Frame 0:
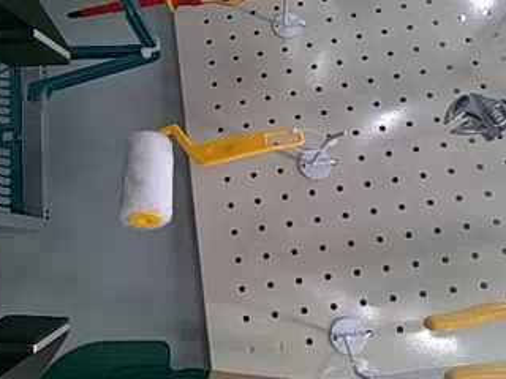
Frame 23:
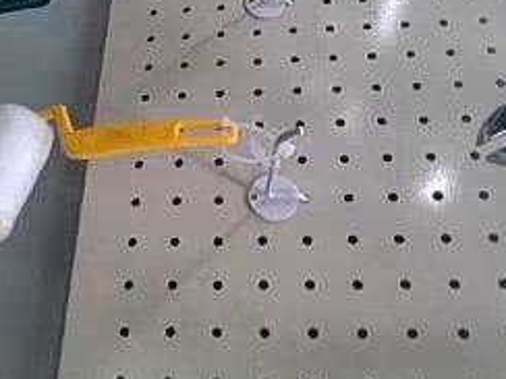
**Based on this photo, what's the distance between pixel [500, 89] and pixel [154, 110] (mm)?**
~251 mm

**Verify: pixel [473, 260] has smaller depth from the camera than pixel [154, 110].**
yes

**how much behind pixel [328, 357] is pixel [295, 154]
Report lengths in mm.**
~51 mm

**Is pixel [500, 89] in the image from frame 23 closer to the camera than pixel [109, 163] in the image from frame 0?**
yes

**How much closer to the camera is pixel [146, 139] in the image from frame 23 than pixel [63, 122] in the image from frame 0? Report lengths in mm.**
202 mm

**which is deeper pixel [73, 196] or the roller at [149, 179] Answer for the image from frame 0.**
pixel [73, 196]

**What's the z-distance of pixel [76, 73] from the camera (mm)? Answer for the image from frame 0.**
~300 mm

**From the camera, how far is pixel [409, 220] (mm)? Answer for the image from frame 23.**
~301 mm

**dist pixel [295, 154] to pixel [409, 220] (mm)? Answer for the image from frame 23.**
~86 mm

